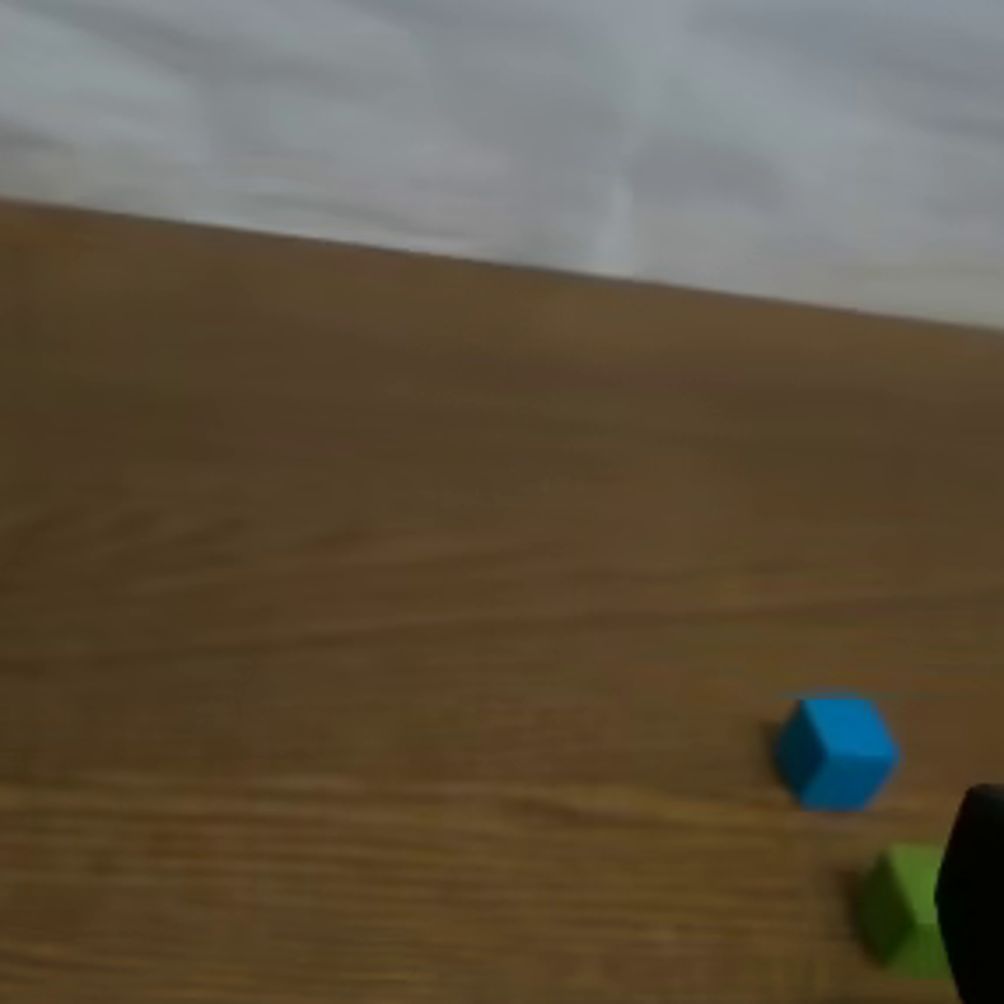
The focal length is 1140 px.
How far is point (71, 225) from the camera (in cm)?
61.9
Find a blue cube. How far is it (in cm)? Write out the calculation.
Pixel: (834, 750)
Edge pixels: (778, 753), (897, 753)
Size in the image = 897 - 778 = 119 px
Actual size ≈ 3.7 cm
Depth = focal length * actual size / size in the image = 1140 * 3.7 / 119 = 35.4 cm
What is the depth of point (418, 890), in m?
0.326
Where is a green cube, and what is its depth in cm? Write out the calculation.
Pixel: (893, 904)
Edge pixels: (897, 844), (902, 974)
Size in the image = sqrt((902 - 897)^2 + (974 - 844)^2) = 130 px
Actual size ≈ 3.6 cm
Depth = focal length * actual size / size in the image = 1140 * 3.6 / 130 = 31.6 cm
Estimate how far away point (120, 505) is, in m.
0.437
